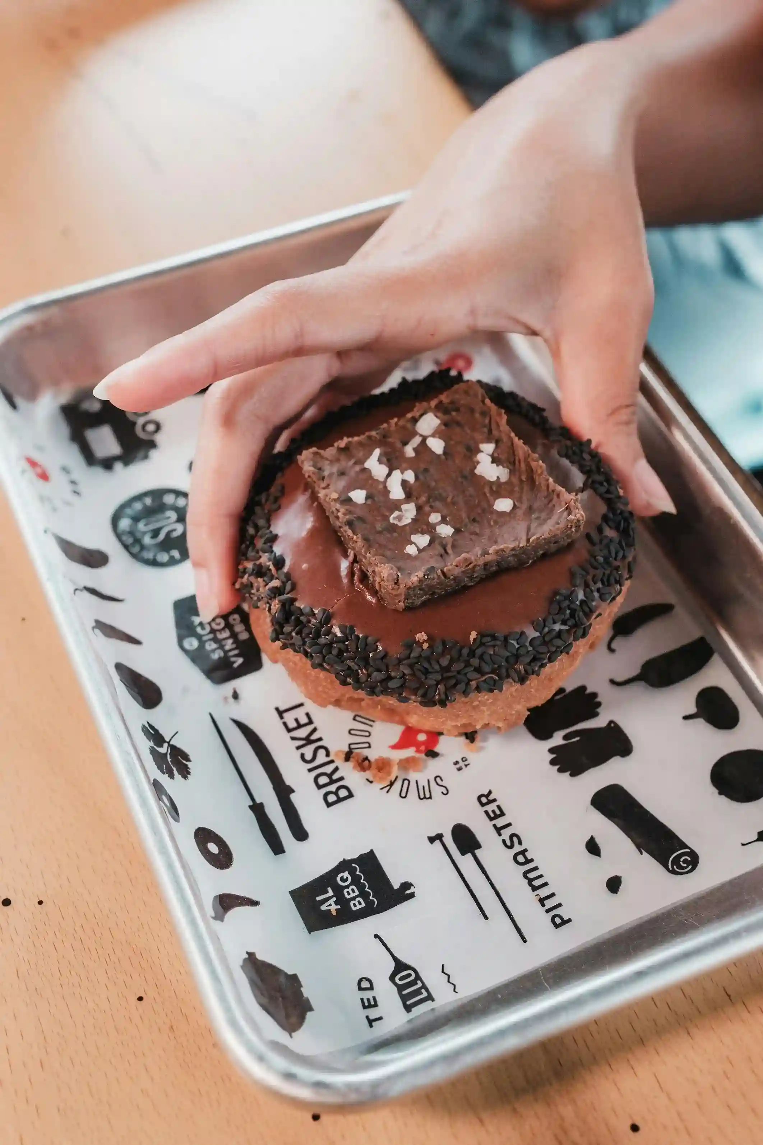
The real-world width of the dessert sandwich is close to 4 inches.
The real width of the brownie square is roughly 2 inches.
